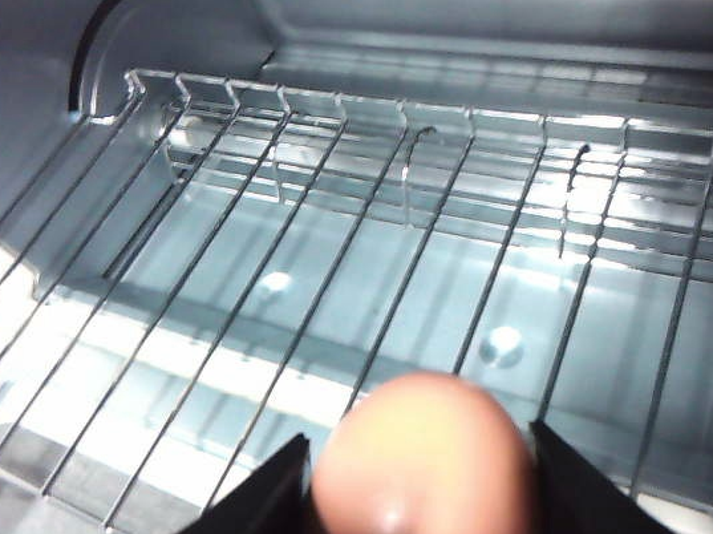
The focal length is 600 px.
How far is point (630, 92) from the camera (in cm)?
28.7
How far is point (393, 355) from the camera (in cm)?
23.4
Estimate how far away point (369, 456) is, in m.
0.10
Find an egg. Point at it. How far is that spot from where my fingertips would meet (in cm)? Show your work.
Where the fingertips would meet: pixel (420, 447), depth ≈ 12.3 cm
Egg: pixel (421, 510), depth ≈ 9.3 cm
Ahead = object depth − fingertip depth = 9.3 − 12.3 = -3.0 cm
Right of the fingertips ≈ 0.0 cm
Down from the fingertips ≈ 0.3 cm
Distance = √(ahead² + right² + down²) = √((-3.0)² + 0.0² + 0.3²) = 3.0 cm
